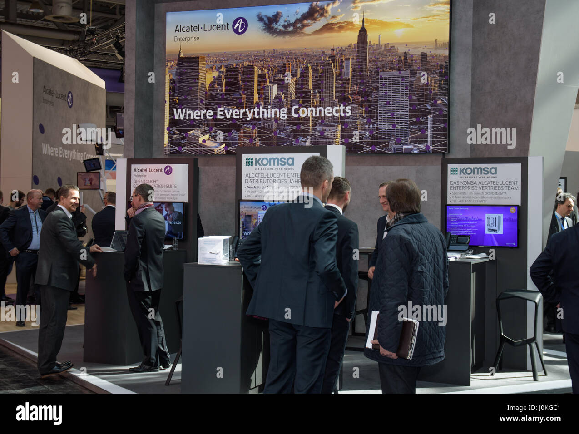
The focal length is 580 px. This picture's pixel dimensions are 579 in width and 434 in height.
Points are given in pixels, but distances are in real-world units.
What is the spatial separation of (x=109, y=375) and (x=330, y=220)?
2.76 metres

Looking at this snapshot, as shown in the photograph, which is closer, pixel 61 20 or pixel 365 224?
pixel 365 224

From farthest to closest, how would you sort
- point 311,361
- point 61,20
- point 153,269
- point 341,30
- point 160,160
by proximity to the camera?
1. point 61,20
2. point 341,30
3. point 160,160
4. point 153,269
5. point 311,361

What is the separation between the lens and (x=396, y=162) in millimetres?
7018

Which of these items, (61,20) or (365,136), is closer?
(365,136)

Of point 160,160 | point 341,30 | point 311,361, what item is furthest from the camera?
point 341,30

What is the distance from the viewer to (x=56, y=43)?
1605 cm

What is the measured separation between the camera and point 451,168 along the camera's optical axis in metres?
5.58

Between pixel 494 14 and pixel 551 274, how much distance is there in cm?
445

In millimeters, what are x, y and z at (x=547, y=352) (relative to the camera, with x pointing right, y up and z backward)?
(2649, -1397, -5974)

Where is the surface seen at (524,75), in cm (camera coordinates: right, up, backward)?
(264, 159, -652)

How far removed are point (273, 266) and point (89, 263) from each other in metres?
2.36

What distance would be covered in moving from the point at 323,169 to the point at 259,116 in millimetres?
4204

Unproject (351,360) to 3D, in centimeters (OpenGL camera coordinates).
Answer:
(60, -138, -559)

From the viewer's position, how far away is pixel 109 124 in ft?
70.6

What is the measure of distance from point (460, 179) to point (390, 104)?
175 centimetres

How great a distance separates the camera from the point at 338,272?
3.06 m

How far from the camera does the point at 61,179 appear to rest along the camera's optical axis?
10859mm

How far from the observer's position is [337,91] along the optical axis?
7.08 meters

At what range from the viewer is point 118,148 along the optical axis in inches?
781

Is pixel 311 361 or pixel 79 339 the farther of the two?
pixel 79 339

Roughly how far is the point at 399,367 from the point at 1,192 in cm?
710

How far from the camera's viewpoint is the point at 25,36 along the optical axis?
14995mm
